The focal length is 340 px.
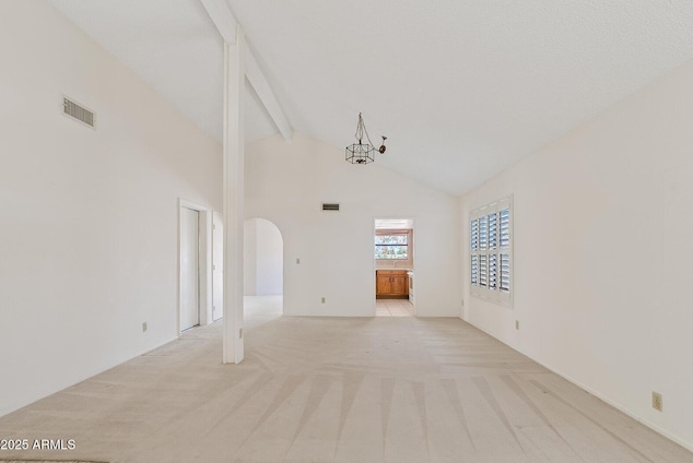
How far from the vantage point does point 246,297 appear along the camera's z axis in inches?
382

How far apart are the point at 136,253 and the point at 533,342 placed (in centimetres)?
473

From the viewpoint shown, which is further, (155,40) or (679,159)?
(155,40)

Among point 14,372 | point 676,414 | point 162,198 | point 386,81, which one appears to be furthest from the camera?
point 162,198

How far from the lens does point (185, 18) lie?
345cm

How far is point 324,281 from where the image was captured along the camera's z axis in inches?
269

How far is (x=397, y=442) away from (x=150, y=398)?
6.82 feet

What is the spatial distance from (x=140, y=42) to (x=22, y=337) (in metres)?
3.02

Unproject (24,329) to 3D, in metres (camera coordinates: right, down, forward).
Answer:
(-2.54, 0.77, 2.72)

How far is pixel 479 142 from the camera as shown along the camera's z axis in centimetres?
413

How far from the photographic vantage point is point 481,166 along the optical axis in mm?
4814

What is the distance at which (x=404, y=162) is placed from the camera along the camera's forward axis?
19.7 ft

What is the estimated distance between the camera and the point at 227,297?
12.5 ft

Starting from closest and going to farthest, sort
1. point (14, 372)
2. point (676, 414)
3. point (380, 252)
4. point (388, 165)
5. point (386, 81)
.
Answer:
point (676, 414)
point (14, 372)
point (386, 81)
point (388, 165)
point (380, 252)

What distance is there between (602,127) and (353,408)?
119 inches

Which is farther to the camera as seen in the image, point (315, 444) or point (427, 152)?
point (427, 152)

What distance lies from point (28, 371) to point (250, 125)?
478 centimetres

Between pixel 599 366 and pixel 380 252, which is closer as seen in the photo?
pixel 599 366

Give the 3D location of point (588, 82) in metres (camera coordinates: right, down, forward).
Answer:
(1.76, -1.09, 2.50)

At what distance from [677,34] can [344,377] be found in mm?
3456

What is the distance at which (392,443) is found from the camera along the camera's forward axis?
2165mm

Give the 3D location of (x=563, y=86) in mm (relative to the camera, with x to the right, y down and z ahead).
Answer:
(1663, -1109, 2626)

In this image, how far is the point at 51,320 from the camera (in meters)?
2.95
